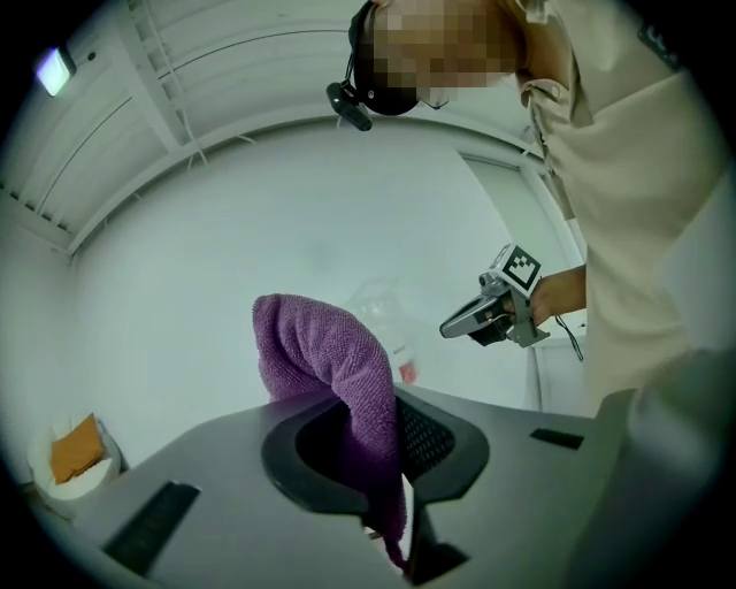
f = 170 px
1. distance camera the spot at pixel (214, 237)
(Unit: millimeters) Roughly is fine. Say it as you would aloud.
six hundred seventy-one millimetres
2. distance camera the spot at pixel (339, 199)
(Unit: millimeters) Roughly is fine. Say it as you would aloud.
eight hundred forty-six millimetres
3. distance camera the spot at pixel (328, 143)
(Unit: millimeters) Roughly is fine. Say it as you would aloud.
nine hundred thirty-four millimetres
4. distance camera the spot at pixel (390, 140)
(Unit: millimeters) Roughly is fine. Say it as you would aloud.
one thousand fifty-five millimetres
5. distance camera the spot at pixel (388, 142)
(Unit: millimeters) Roughly is fine. Say it as you would aloud.
one thousand forty-five millimetres
6. distance camera the spot at pixel (238, 204)
(Unit: millimeters) Roughly is fine. Say it as you would aloud.
seven hundred thirty-four millimetres
